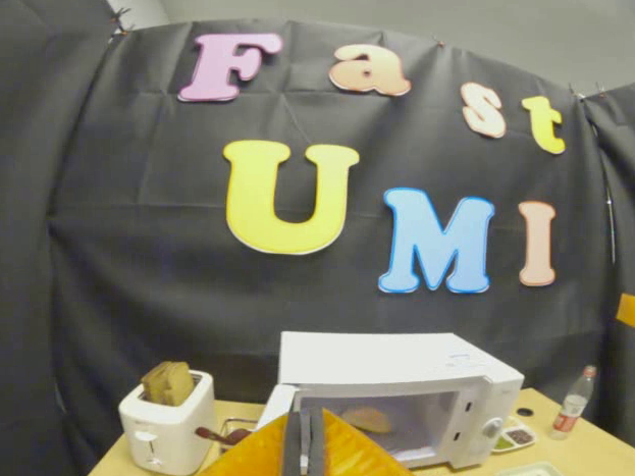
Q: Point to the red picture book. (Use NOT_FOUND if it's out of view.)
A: NOT_FOUND
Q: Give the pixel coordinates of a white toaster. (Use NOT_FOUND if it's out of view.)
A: 167,428
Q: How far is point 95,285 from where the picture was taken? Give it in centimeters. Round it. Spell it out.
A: seventy centimetres
